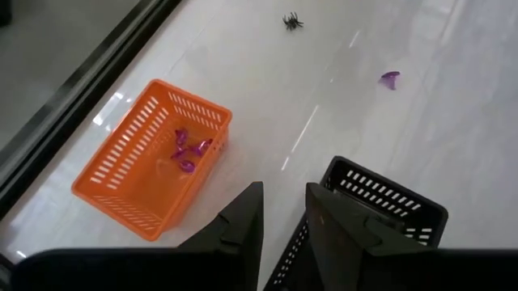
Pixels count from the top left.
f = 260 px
Input: Would shoving the black basket @ [418, 215] leftward bring it closer to the middle of the picture?
Output: Yes.
Input: Would tapping the black basket @ [418, 215] from the left move it closer to the middle of the image?
Output: No.
